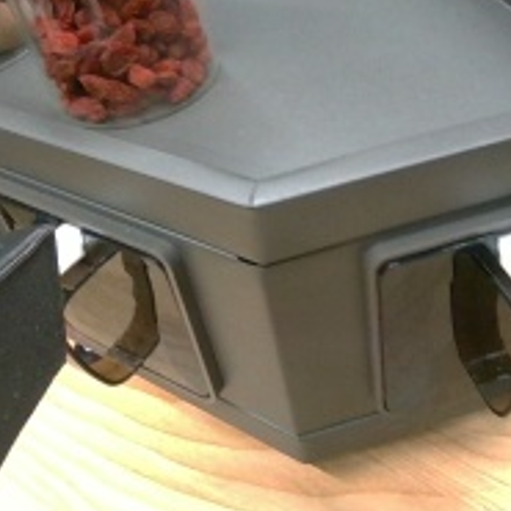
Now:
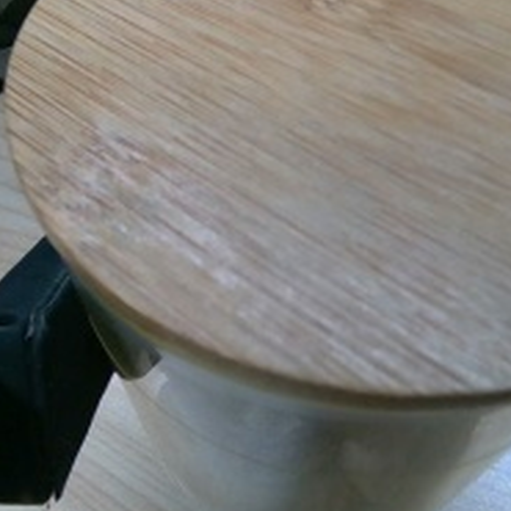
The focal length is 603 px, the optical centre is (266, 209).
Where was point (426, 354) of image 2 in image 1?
out of view
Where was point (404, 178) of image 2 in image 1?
out of view
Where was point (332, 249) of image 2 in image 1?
out of view
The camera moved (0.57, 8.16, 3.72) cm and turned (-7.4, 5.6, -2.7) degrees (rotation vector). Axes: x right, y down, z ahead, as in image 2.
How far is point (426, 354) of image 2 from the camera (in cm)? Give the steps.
Same point in image 1: out of view, so can't triangulate
Depth by eye ≈ 4.7 cm
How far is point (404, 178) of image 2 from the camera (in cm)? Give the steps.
Same point in image 1: out of view, so can't triangulate
Depth by eye ≈ 5.7 cm
